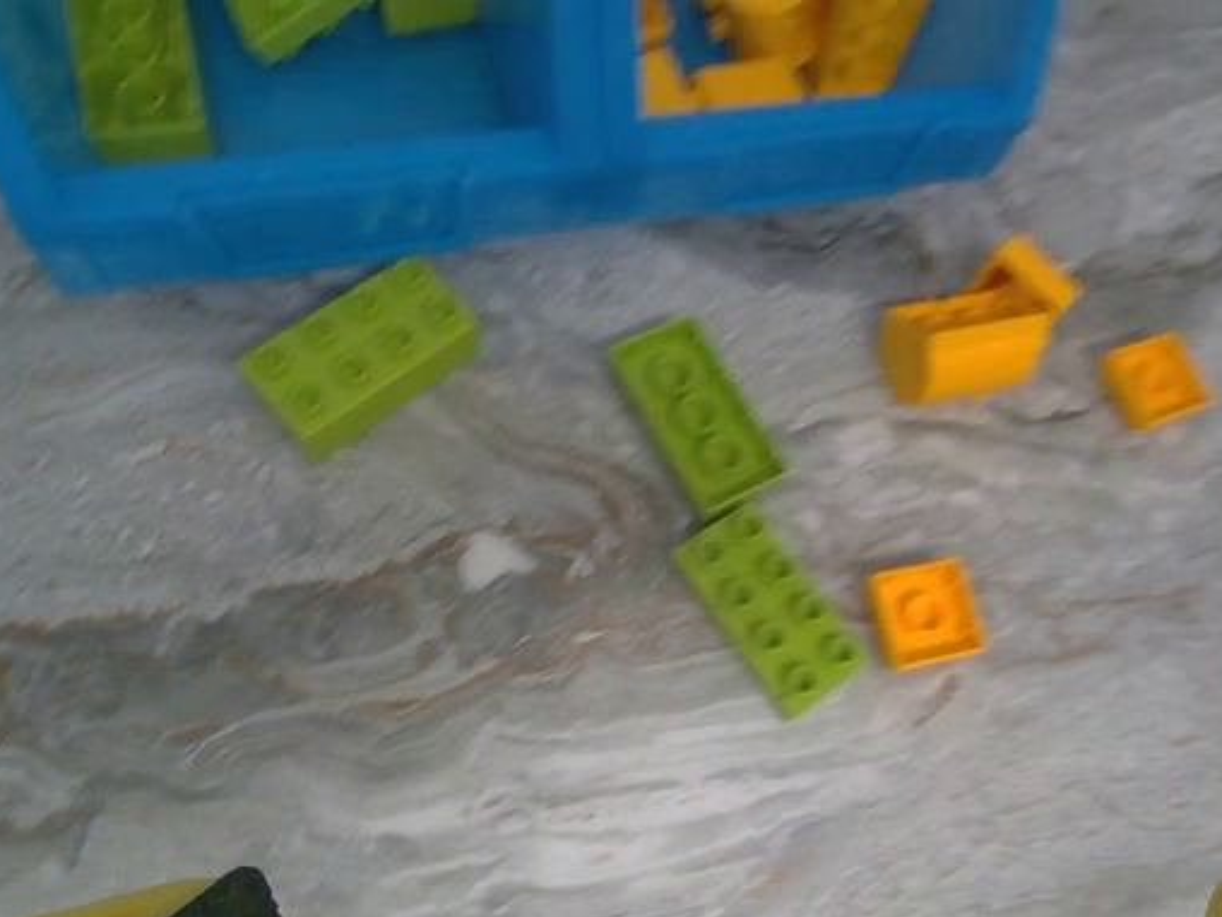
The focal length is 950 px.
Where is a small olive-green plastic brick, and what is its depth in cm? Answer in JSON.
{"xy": [131, 46], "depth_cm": 28.7}
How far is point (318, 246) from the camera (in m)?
0.274
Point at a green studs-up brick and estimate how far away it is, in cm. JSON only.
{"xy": [744, 576], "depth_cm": 29.4}
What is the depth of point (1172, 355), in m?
0.355
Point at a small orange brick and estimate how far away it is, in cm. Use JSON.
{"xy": [927, 607], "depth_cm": 30.7}
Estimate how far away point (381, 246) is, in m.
0.282
